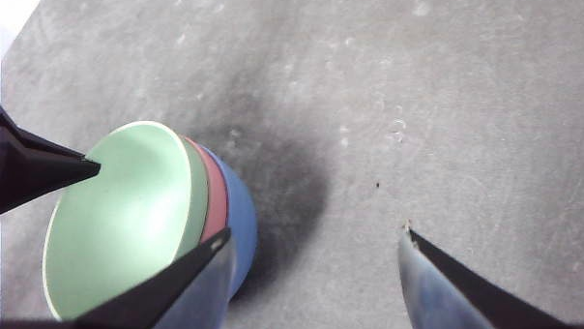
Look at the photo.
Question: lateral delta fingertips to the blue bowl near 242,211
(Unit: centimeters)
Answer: left by 5.1 cm

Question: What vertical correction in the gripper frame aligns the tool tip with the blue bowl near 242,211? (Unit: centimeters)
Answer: down by 7.2 cm

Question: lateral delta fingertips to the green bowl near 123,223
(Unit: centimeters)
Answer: left by 15.1 cm

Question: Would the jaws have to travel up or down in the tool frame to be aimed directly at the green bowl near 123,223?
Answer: down

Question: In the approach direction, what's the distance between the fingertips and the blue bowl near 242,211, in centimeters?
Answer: 14.8 cm

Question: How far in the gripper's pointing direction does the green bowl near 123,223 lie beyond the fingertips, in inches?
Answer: 7.3 in

